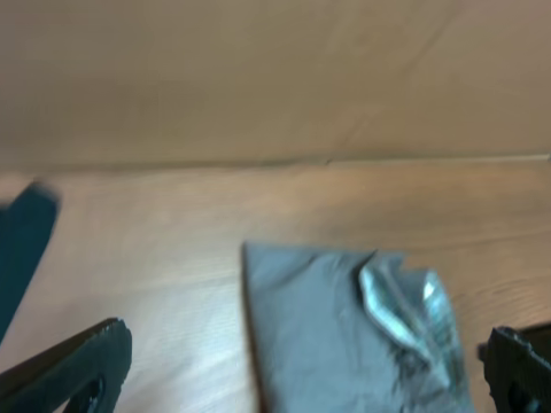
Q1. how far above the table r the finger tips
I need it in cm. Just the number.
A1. 39.5

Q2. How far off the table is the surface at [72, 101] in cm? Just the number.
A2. 13.8

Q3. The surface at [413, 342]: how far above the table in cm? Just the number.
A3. 6.7

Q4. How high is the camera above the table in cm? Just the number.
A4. 48.8

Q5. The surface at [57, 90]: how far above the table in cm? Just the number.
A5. 15.5

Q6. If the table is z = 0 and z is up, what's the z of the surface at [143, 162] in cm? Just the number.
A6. 1.6

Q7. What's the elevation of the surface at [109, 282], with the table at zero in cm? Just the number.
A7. 0.0

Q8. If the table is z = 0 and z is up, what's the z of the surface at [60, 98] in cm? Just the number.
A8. 14.2

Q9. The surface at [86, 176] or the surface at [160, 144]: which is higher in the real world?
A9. surface at [160, 144]

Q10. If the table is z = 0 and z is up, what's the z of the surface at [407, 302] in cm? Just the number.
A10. 7.2

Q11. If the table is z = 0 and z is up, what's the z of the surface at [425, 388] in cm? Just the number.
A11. 5.7

